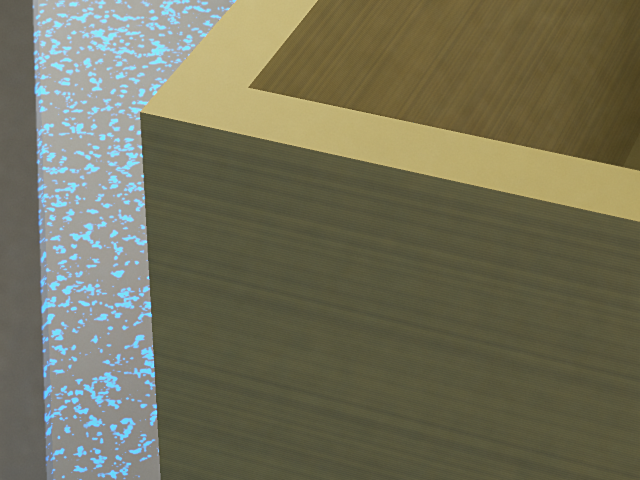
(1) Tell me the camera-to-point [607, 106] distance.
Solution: roughly 68.0 cm
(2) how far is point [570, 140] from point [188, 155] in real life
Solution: roughly 29.5 cm
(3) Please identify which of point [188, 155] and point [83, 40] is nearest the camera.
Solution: point [188, 155]
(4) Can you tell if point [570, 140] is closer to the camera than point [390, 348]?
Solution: no
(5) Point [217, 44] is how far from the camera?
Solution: roughly 37.4 cm
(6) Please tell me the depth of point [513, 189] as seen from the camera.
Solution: roughly 33.7 cm
